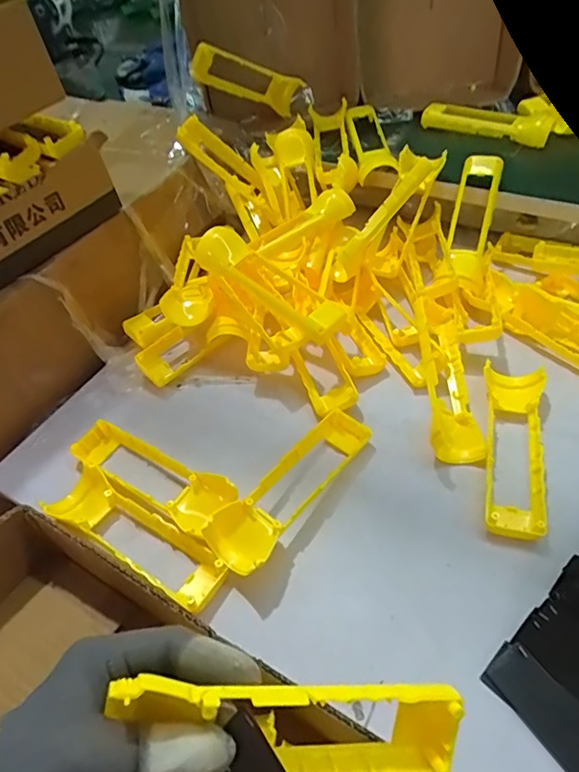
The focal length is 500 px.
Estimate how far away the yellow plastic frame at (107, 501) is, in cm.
40.2
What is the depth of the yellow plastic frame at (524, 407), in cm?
42.1
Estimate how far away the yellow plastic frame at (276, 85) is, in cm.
68.2
